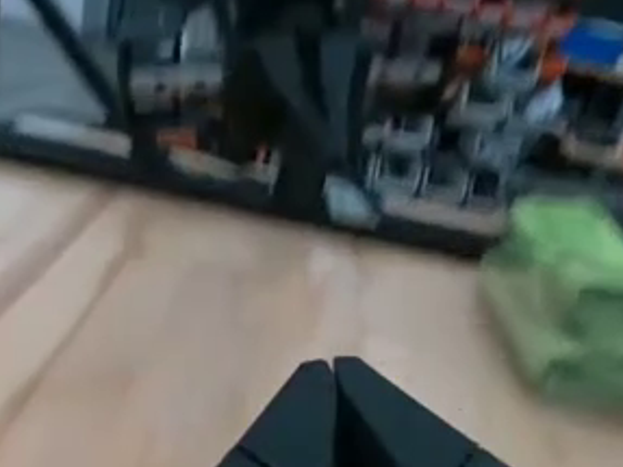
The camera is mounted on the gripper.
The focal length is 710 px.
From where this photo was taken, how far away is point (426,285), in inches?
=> 25.5 in.
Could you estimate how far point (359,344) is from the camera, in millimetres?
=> 503 mm.
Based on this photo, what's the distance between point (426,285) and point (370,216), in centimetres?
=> 11.7 cm.
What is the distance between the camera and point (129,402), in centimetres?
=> 37.4 cm.
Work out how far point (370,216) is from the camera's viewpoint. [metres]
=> 0.734 m.
